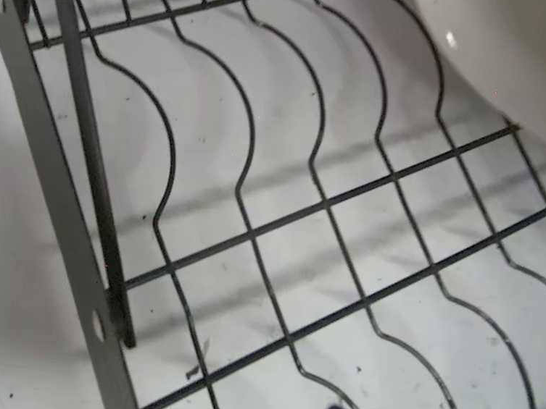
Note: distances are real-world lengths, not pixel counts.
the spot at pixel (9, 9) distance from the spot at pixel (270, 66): 12.1 cm
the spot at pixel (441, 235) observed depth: 24.4 cm
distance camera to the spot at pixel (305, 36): 23.3 cm
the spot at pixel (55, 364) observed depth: 16.9 cm
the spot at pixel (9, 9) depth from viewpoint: 12.3 cm
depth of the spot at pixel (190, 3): 20.9 cm
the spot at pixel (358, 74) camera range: 24.2 cm
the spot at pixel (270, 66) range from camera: 22.0 cm
